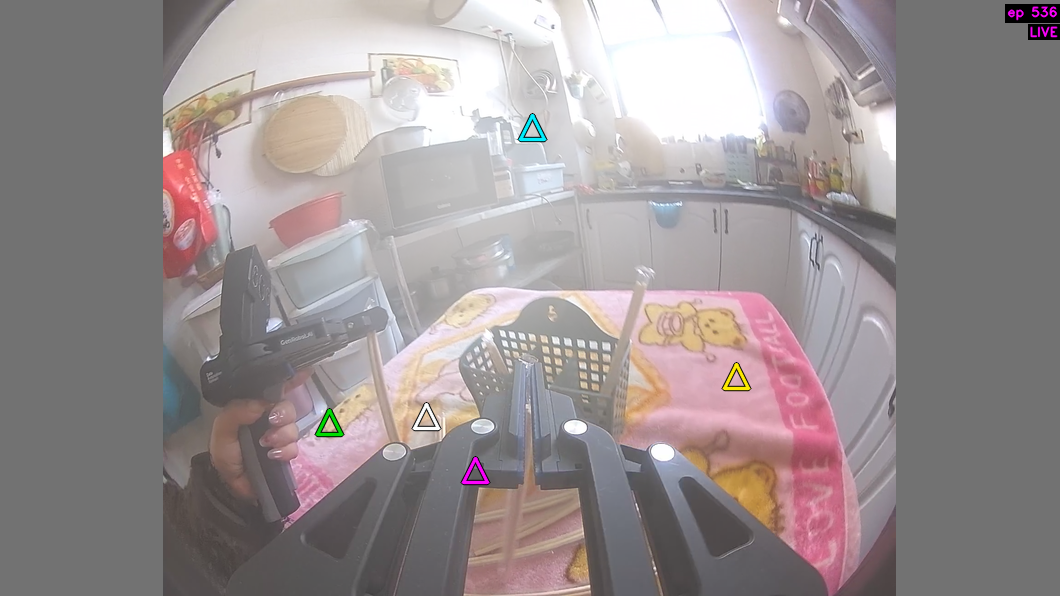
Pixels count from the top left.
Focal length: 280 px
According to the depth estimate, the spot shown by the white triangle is 15.1 inches from the camera.
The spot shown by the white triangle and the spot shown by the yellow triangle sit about 18.4 inches from each other.
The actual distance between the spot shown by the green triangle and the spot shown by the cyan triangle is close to 79.2 inches.
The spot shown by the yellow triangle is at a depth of 12.5 inches.
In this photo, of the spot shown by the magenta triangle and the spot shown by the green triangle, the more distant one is the spot shown by the green triangle.
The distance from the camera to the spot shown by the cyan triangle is 67.7 inches.
